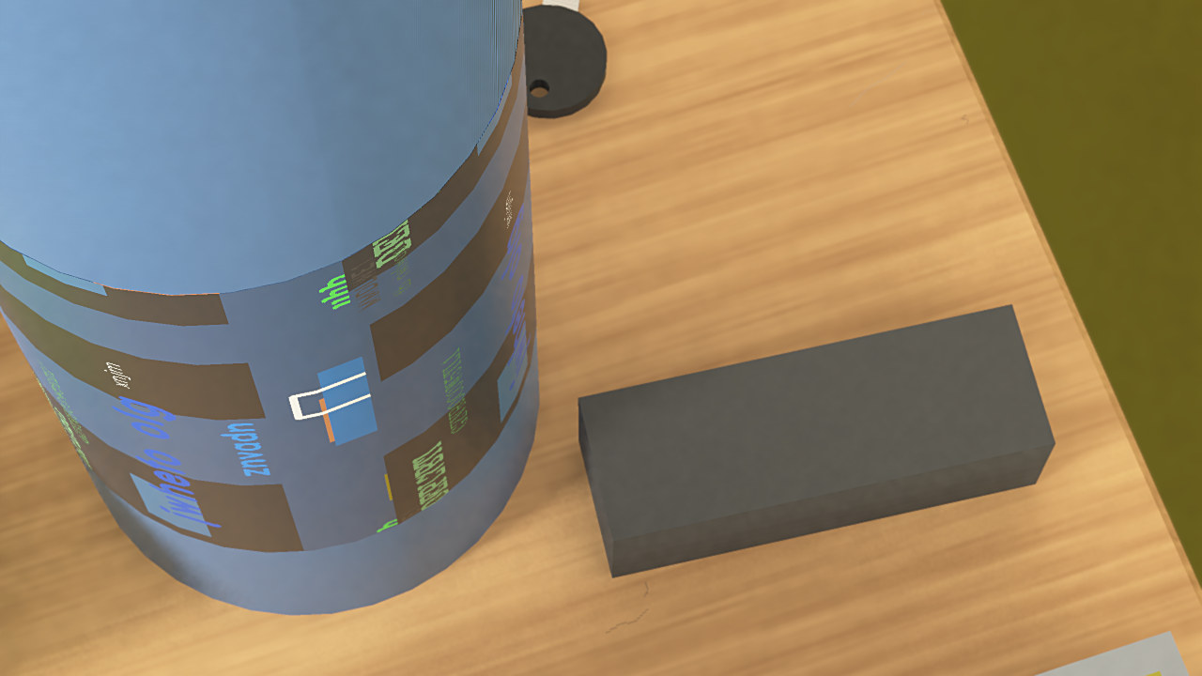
Seen from the camera, the key at column 562, row 58 lies at a depth of five hundred thirty-four millimetres.
In the real scene, the key at column 562, row 58 and the block at column 813, row 439 are separated by one hundred one millimetres, point to point.
The range from the camera to the block at column 813, row 439 is four hundred eighty-four millimetres.
Of point column 631, row 656 and point column 115, row 42, the one with the larger depth is point column 631, row 656.
